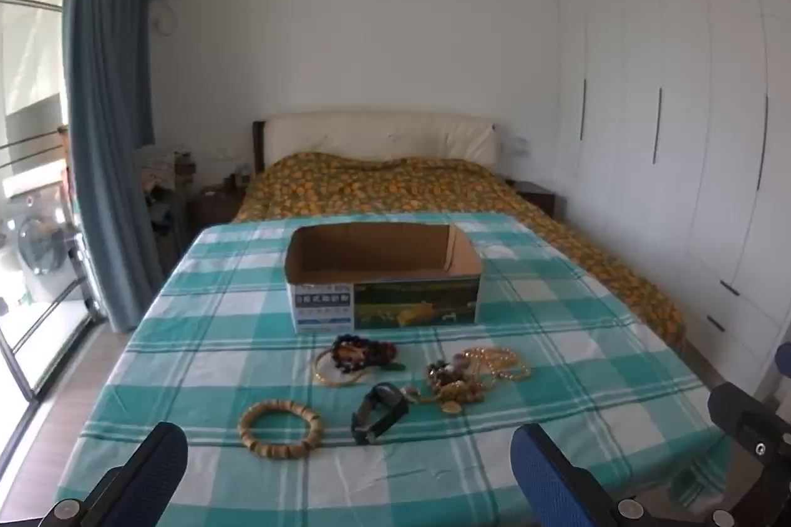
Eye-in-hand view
the on-screen vertical direction for getting the dark watch located at (387, 397) to the orange patterned cover located at (307, 183) is up
the on-screen vertical direction for getting the box located at (390, 290) to the orange patterned cover located at (307, 183) is up
the depth move for the orange patterned cover located at (307, 183) to reach the dark watch located at (387, 397), relative to the camera, is closer
